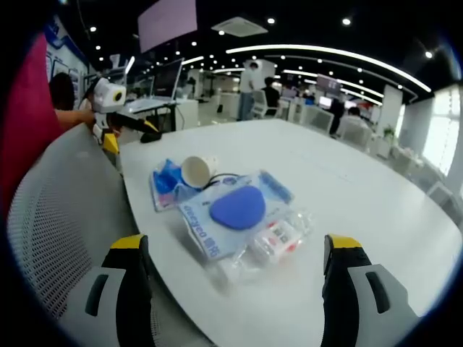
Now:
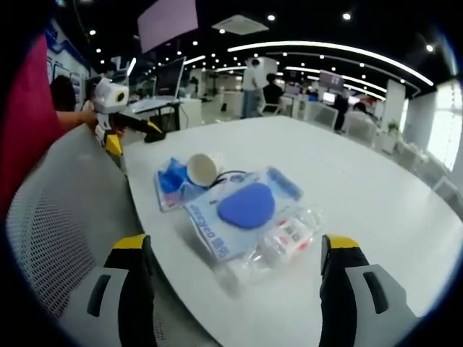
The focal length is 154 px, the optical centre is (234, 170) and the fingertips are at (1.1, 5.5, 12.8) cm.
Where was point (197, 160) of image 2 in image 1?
[192, 163]
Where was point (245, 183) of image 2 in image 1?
[237, 186]
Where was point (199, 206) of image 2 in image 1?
[192, 206]
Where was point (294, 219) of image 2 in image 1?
[284, 222]
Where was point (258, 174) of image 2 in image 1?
[250, 177]
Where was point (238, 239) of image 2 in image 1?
[229, 239]
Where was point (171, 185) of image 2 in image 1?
[166, 186]
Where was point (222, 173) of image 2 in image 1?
[215, 176]
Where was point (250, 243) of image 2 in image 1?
[240, 244]
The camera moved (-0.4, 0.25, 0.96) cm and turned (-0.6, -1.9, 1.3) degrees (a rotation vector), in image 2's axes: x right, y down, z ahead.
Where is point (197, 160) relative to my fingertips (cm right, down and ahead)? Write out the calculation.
Same point in image 1: (192, 163)
Lens distortion: small
With the camera's turn undone = (192, 163) rotated by (0.6, 1.9, -1.3) degrees = (197, 162)
Shift in y = 162 − 160 = 2 px, too small to triangulate
Estimated depth ≈ 31.7 cm
Right of the camera = (x − centre x) × depth ÷ focal length = (197 − 234) × 31.7 ÷ 154 = -7.6 cm
Down from the camera = (y − centre y) × depth ÷ focal length = (160 − 170) × 31.7 ÷ 154 = -2.1 cm
From the fingertips = (right, down, depth) − fingertips = (-7.6, -2.1, 31.7) − (1.1, 5.5, 12.8) = (-8.7, -7.6, 18.9) cm
Between the fingers? no
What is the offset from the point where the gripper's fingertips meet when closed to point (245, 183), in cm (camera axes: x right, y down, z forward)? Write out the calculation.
Same point in image 1: (237, 186)
Lens distortion: small
With the camera's turn undone = (237, 186) rotated by (0.6, 1.9, -1.3) degrees = (242, 184)
Shift in x = 242 − 245 = -3 px, too small to triangulate
Estimated depth ≈ 29.8 cm
Right of the camera = (x − centre x) × depth ÷ focal length = (245 − 234) × 29.8 ÷ 154 = 2.1 cm
Down from the camera = (y − centre y) × depth ÷ focal length = (183 − 170) × 29.8 ÷ 154 = 2.5 cm
From the fingertips = (right, down, depth) − fingertips = (2.1, 2.5, 29.8) − (1.1, 5.5, 12.8) = (1.0, -3.0, 17.0) cm
Between the fingers? no
